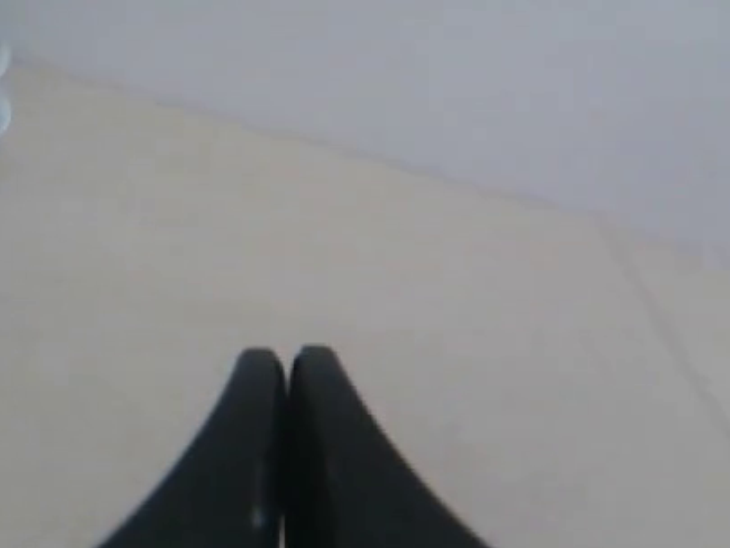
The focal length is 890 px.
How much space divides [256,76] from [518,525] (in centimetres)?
36.9

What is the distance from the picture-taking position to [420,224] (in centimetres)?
65.9

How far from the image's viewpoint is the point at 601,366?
57.9 centimetres

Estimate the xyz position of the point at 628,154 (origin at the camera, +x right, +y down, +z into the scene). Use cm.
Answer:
(20.4, -9.4, 70.4)

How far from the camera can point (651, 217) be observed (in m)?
0.740

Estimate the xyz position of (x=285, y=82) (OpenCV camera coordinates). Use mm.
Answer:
(-59, -144, 654)

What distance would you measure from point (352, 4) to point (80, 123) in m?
0.212

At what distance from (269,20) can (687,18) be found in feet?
0.976

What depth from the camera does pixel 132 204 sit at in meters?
0.544

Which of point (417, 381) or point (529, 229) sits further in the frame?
point (529, 229)

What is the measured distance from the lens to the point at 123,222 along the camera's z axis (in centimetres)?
52.3

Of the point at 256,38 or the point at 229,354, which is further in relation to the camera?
the point at 256,38

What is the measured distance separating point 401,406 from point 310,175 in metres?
0.239

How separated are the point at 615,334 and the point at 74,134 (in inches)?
15.39

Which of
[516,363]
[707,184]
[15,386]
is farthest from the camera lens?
[707,184]

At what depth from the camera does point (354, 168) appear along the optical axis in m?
0.699

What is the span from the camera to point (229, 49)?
0.636 meters

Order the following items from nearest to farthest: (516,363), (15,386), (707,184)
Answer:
(15,386) < (516,363) < (707,184)

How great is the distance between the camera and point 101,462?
376mm

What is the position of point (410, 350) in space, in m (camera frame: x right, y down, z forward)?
(0.025, 0.043, 0.521)

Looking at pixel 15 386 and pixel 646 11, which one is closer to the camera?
pixel 15 386

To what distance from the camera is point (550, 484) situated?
1.546ft

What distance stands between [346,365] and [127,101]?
303mm
